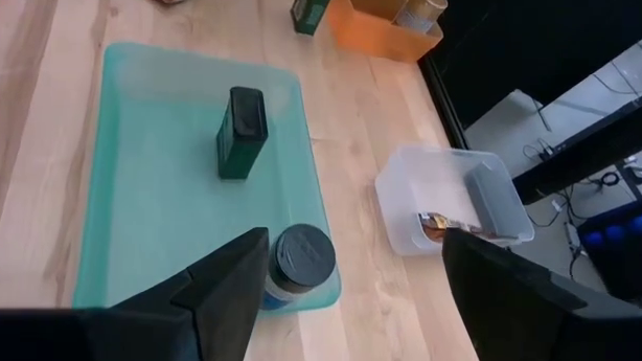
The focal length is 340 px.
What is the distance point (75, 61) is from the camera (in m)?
0.351

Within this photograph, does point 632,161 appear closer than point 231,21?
No

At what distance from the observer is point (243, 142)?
11.84 inches

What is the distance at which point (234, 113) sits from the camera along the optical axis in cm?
30.0

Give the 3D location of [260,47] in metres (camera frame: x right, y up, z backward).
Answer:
(-0.085, 0.188, -0.477)

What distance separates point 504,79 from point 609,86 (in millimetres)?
2902

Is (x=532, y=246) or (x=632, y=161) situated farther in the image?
(x=632, y=161)

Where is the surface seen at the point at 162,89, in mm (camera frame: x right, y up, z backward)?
(-168, 97, -359)

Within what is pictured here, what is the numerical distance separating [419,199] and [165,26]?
1.302 feet

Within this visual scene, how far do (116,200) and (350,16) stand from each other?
40.5 centimetres

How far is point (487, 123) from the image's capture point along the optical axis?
227.2 cm

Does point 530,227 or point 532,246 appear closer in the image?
point 530,227

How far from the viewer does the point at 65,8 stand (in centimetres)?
37.5

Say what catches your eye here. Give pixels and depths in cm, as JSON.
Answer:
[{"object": "dark-lidded jar", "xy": [299, 260], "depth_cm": 22.5}, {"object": "dark block", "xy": [243, 132], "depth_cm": 29.4}]

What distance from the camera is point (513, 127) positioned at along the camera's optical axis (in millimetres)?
2405

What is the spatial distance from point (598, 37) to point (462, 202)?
2511mm

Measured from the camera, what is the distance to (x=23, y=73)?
323 millimetres

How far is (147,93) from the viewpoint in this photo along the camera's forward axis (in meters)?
0.357
